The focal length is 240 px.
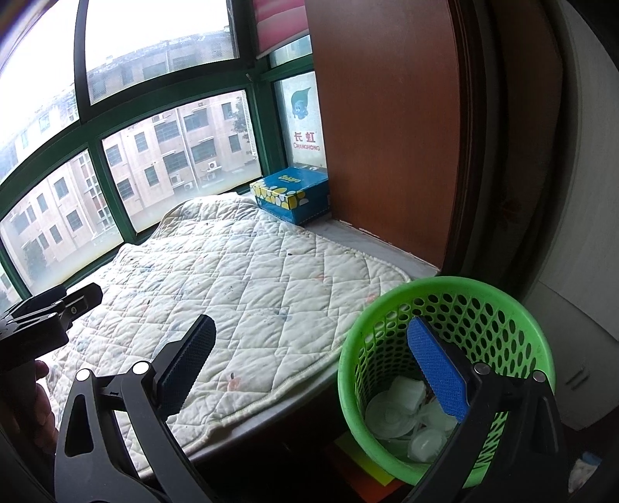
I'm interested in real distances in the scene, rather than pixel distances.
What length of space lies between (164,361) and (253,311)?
0.310m

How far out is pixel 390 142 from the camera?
34.7 cm

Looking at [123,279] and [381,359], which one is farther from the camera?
[123,279]

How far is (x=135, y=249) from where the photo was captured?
1.994ft

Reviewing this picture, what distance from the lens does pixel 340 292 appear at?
37.6 cm

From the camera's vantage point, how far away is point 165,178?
0.704 metres

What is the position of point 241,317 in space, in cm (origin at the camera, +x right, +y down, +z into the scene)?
(-11.3, 10.9, 36.4)

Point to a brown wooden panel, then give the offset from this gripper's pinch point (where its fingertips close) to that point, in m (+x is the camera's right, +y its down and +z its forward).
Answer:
(386, 116), offset (0.118, -0.250, 0.196)

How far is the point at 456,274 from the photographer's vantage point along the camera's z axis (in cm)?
41.1

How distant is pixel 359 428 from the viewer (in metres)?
0.162

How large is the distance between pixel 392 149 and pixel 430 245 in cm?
17.6

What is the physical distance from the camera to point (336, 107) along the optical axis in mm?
398

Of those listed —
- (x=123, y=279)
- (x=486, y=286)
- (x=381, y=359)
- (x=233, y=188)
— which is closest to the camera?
(x=486, y=286)

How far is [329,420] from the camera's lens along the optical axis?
33.1 cm

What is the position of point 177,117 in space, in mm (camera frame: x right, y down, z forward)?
(-465, -457, 633)

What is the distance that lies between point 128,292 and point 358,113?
2.122 feet

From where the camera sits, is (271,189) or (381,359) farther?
(271,189)

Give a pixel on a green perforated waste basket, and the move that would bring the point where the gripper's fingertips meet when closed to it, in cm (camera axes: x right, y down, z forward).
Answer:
[498,321], offset (26.3, 6.4, 12.1)

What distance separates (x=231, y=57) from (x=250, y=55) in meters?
0.071
